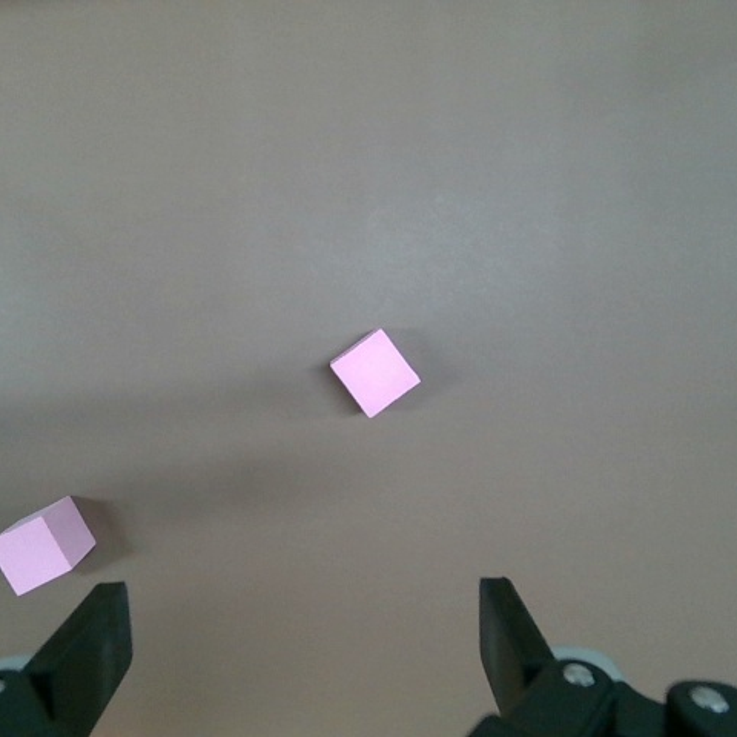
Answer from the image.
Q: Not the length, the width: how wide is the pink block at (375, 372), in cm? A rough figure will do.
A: Roughly 6cm.
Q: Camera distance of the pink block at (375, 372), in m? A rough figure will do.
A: Roughly 0.56m.
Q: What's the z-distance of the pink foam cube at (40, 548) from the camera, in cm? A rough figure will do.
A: Roughly 56cm.
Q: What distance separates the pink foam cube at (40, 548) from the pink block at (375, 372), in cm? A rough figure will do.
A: Roughly 36cm.
